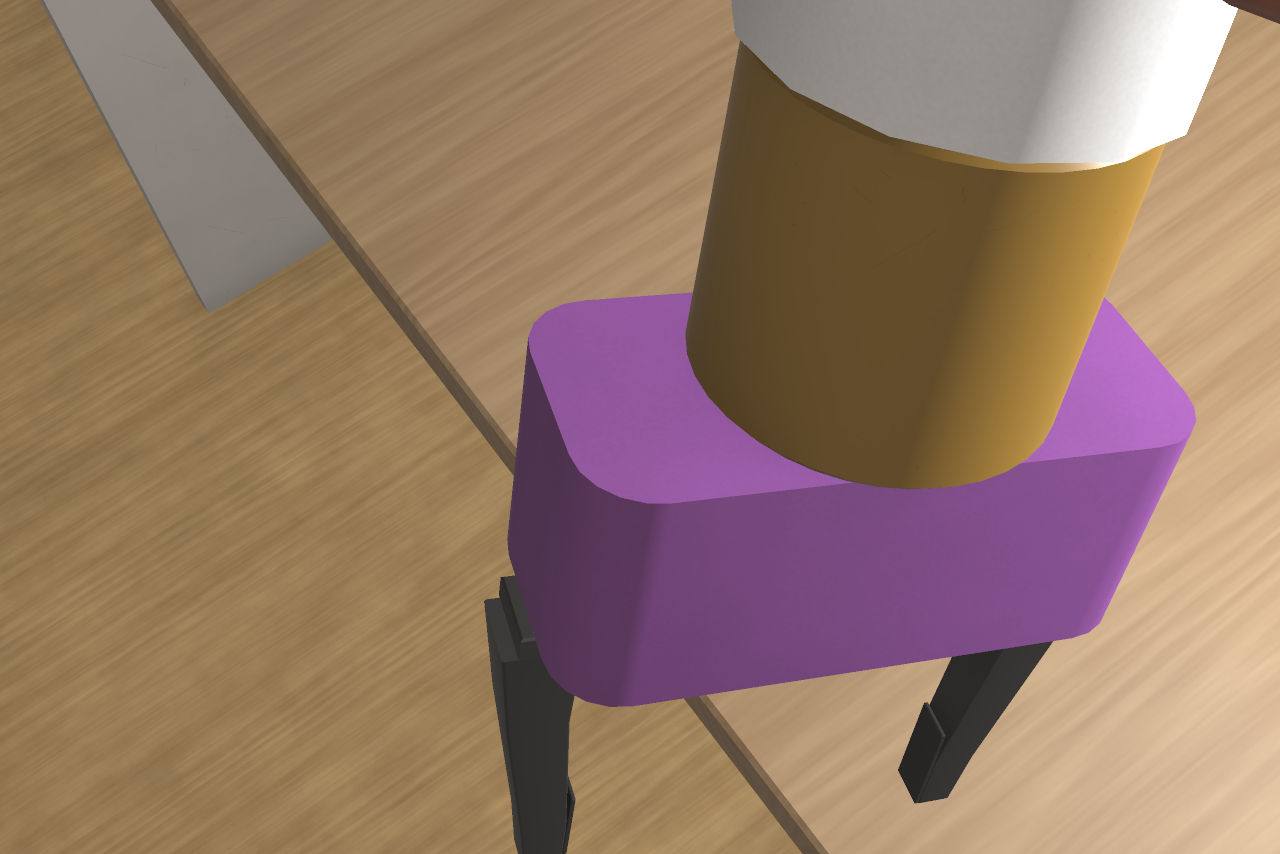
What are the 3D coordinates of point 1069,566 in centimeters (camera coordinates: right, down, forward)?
(8.1, 2.6, 29.0)

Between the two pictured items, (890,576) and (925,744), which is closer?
(890,576)

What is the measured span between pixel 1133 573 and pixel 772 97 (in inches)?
14.35

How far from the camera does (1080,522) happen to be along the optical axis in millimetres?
282

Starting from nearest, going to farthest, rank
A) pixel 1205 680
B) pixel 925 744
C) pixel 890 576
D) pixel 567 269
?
pixel 890 576 < pixel 925 744 < pixel 1205 680 < pixel 567 269

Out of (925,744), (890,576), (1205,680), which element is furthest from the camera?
(1205,680)

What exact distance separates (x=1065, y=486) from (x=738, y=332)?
6.9 centimetres

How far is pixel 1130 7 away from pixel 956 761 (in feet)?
0.721

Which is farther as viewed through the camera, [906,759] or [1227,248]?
[1227,248]

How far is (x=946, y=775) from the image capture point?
373 mm

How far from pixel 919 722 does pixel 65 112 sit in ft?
4.352

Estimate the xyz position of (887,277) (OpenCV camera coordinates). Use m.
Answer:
(0.036, -0.022, 0.227)

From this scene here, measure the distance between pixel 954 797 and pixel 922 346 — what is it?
1.025ft

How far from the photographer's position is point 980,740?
36.6 centimetres

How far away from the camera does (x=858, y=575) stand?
0.273 metres

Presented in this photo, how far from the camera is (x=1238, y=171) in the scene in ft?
2.002

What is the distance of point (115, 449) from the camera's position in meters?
1.336

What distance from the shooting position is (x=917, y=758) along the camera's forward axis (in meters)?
0.374

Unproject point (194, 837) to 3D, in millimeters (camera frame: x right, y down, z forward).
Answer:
(-347, 319, 1199)

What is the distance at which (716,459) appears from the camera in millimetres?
256

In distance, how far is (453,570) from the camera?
1290 millimetres

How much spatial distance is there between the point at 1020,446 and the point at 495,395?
0.335m
